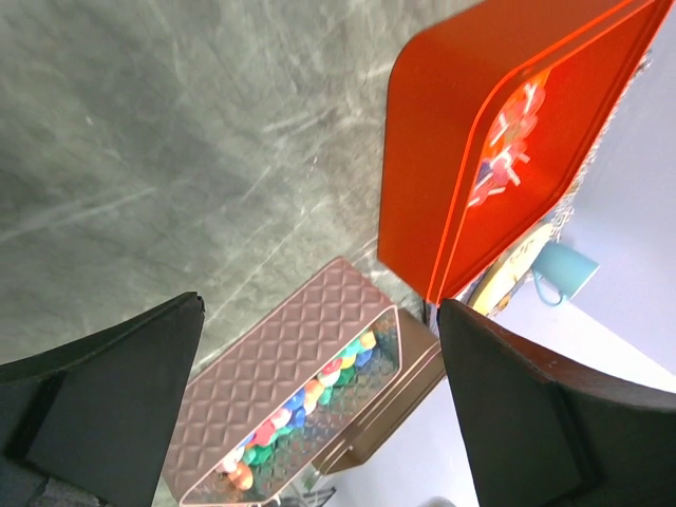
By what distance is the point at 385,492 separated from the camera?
92.2 centimetres

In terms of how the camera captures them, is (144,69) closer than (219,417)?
Yes

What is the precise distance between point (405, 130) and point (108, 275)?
0.514 feet

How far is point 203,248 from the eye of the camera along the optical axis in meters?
0.191

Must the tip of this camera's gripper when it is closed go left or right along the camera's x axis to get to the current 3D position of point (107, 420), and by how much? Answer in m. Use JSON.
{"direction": "left", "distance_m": 0.044}

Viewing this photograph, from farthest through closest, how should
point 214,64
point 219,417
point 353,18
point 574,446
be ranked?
1. point 219,417
2. point 353,18
3. point 214,64
4. point 574,446

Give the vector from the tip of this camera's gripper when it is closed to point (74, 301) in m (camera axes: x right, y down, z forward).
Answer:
(-0.097, 0.000, 0.011)

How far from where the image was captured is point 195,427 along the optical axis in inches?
9.41

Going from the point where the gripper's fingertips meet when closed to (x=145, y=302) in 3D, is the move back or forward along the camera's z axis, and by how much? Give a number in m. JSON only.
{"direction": "forward", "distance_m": 0.037}

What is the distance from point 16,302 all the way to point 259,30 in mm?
129

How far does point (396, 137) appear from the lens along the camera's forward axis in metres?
0.226

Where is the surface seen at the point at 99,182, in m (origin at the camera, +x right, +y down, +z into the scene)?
(-0.080, -0.025, 0.139)

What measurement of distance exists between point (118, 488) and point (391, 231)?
223 millimetres

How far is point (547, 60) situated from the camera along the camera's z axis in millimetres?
185

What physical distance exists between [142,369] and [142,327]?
0.034ft

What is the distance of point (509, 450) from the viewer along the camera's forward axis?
8.8cm

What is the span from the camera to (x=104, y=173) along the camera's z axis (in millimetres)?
138

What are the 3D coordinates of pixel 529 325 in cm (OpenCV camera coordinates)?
(47.1, 17.0, 100.2)

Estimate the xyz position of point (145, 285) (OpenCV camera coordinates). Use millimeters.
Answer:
(-84, 13, 181)

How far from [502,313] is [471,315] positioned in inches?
39.06

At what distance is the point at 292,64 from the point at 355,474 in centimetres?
98.5

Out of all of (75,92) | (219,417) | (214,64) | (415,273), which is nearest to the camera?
(75,92)

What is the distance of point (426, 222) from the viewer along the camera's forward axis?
0.247 meters

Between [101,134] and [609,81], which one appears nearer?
[101,134]

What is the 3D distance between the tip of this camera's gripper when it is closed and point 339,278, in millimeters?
123

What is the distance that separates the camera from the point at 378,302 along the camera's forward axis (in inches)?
10.20

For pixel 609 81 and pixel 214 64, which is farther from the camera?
pixel 609 81
